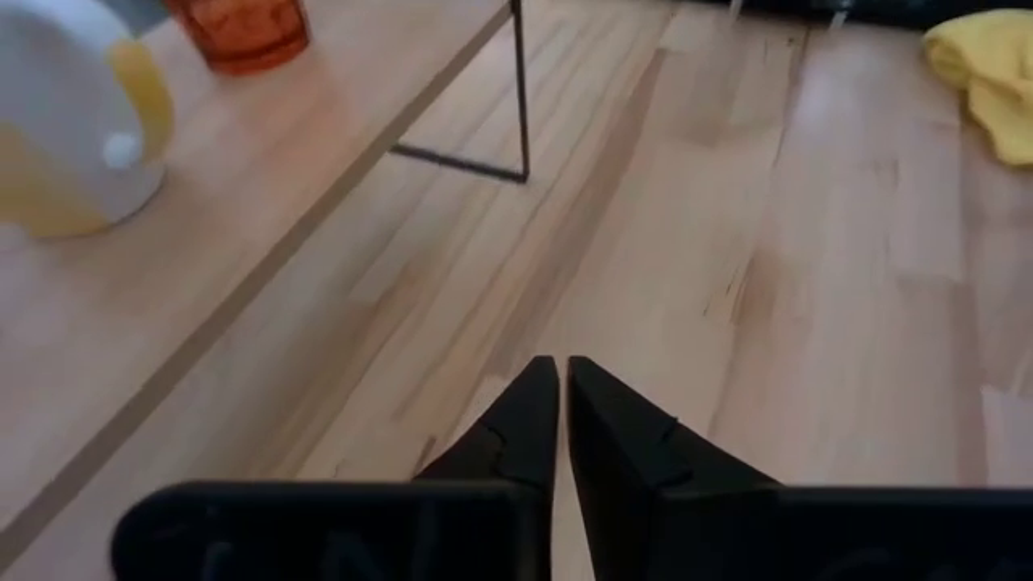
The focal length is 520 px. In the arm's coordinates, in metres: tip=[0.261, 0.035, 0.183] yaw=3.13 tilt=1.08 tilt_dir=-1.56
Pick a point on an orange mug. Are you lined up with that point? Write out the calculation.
Orange mug: pixel (249, 33)
Going straight down, the gripper lands: below the image
Gap right in the image: about -0.151 m
Gap up in the image: about 0.217 m
Image right, in the arm's axes = (cos(yaw), sin(yaw)) = (cos(3.13), sin(3.13)) = (-1.000, 0.012)
Image up, in the arm's axes = (-sin(yaw), cos(yaw)) = (-0.012, -1.000)
Move = gap right * image right + gap up * image up = -0.151 * (-1.000, 0.012) + 0.217 * (-0.012, -1.000) = (0.148, -0.219) m
New position = tip + move = (0.261, 0.035) + (0.148, -0.219) = (0.409, -0.184) m
Distance to move = sqrt(0.148^2 + (-0.219)^2) = 0.264 m
Lined up (within 0.02 m)? 0.264 >= 0.02, so no
